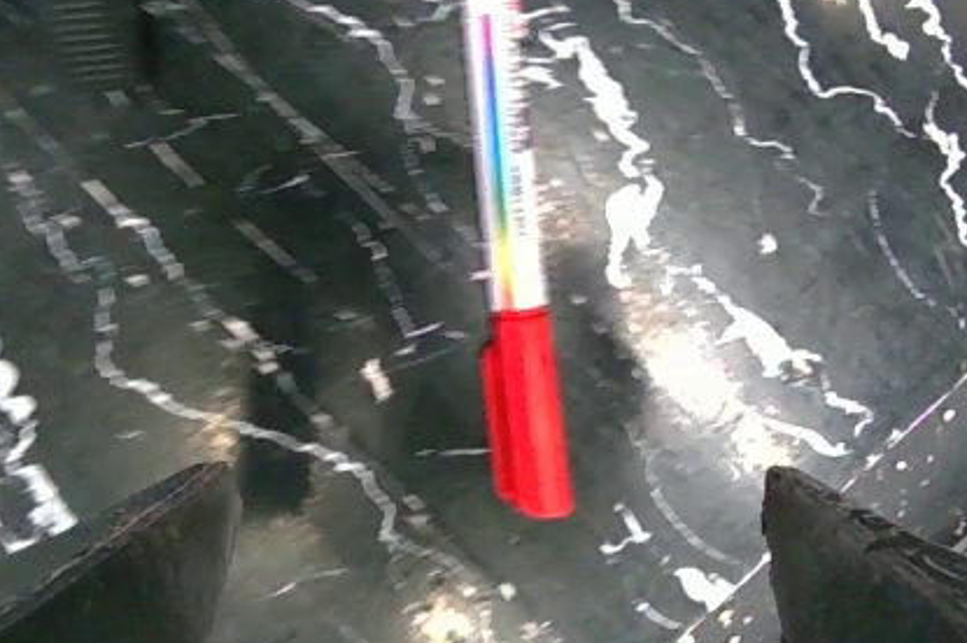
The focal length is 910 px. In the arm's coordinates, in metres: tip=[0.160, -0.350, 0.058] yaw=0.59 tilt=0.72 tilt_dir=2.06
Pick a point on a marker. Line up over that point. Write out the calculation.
Marker: pixel (518, 359)
Where the gripper would land: (474, 427)
Error right in the picture ≈ 0.008 m
Error up in the picture ≈ 0.015 m
Picture right, in the arm's axes = (cos(yaw), sin(yaw)) = (cos(0.59), sin(0.59)) = (0.831, 0.556)
Picture up, in the arm's axes = (-sin(yaw), cos(yaw)) = (-0.556, 0.831)
Move = error right * picture right + error up * picture up = 0.008 * (0.831, 0.556) + 0.015 * (-0.556, 0.831) = (-0.002, 0.017) m
New position = tip + move = (0.160, -0.350) + (-0.002, 0.017) = (0.158, -0.333) m
Length of the move = sqrt((-0.002)^2 + 0.017^2) = 0.017 m
Already lined up (within 0.02 m)? 0.017 < 0.02, so yes
